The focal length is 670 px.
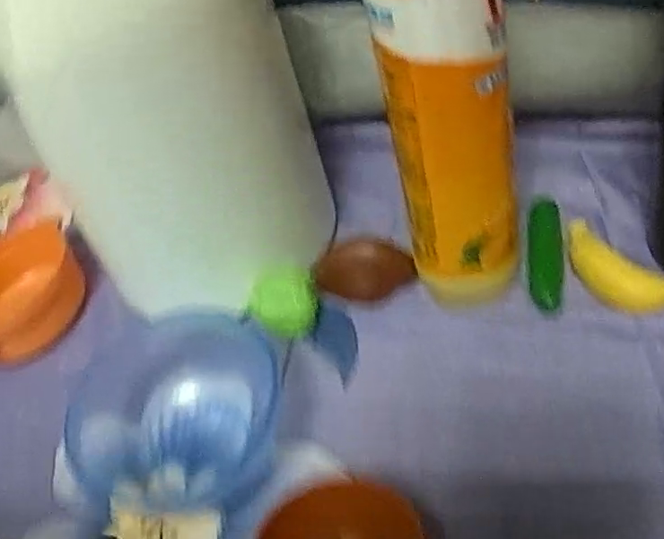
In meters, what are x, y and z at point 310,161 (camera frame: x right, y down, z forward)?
(-0.012, -0.060, 0.367)

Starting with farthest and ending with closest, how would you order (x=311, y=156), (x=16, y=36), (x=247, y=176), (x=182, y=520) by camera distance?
1. (x=311, y=156)
2. (x=247, y=176)
3. (x=182, y=520)
4. (x=16, y=36)

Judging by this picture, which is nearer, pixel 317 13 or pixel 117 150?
pixel 117 150

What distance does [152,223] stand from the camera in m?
0.33

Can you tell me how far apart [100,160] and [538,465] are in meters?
0.24

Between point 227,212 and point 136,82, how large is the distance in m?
0.09

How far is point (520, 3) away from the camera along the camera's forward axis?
1.104ft

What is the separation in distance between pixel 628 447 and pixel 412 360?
0.11 metres

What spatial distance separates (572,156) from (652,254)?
0.09m

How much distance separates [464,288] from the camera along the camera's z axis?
32.4 centimetres

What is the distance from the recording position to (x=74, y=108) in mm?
279

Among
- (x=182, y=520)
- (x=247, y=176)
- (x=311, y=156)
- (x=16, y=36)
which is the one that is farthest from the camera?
(x=311, y=156)

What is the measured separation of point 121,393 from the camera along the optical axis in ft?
1.14

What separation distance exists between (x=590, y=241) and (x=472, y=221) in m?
0.08

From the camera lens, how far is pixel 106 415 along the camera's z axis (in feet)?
1.11

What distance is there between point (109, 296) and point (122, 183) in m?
0.12

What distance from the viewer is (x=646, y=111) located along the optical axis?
14.99 inches

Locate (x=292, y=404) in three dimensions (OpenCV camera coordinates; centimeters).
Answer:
(-1.9, 6.5, 31.8)

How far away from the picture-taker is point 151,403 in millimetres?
338

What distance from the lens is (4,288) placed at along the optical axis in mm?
428

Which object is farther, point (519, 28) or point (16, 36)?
point (519, 28)

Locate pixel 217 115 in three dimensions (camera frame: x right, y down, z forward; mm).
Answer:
(-52, -72, 300)

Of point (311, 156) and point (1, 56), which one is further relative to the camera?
point (311, 156)
